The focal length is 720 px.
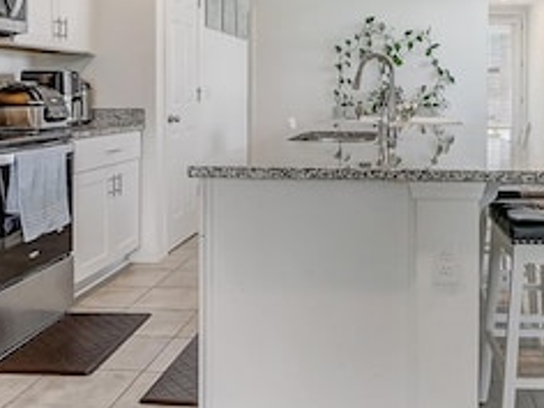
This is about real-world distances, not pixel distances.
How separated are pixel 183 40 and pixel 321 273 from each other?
3.36 meters

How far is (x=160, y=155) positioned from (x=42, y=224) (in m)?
1.32

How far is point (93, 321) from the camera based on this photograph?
3.74 m

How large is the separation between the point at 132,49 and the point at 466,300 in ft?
10.2

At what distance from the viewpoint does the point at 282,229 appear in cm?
214

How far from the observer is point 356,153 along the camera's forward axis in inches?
90.4

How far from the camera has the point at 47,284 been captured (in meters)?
3.63

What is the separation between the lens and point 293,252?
7.05 feet

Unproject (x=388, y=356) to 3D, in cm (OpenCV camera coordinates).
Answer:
(35, 43, 214)

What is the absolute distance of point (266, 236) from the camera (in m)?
2.16

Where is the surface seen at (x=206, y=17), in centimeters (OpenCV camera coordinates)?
(-52, -151, 572)

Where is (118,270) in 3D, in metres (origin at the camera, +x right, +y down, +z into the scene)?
(-0.91, 0.38, 4.60)

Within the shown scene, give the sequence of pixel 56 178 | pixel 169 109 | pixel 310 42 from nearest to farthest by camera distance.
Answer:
pixel 56 178
pixel 169 109
pixel 310 42

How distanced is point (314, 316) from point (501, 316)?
1200mm

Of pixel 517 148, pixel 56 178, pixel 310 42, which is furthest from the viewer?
pixel 310 42

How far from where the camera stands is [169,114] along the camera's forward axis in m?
4.83

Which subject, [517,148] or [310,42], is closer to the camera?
[517,148]

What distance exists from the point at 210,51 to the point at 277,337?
13.5 feet

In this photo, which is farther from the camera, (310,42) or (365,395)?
(310,42)

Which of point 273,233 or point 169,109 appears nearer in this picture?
point 273,233

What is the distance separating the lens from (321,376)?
86.1 inches

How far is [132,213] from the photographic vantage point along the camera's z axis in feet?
15.1

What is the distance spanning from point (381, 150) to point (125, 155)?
8.05 ft
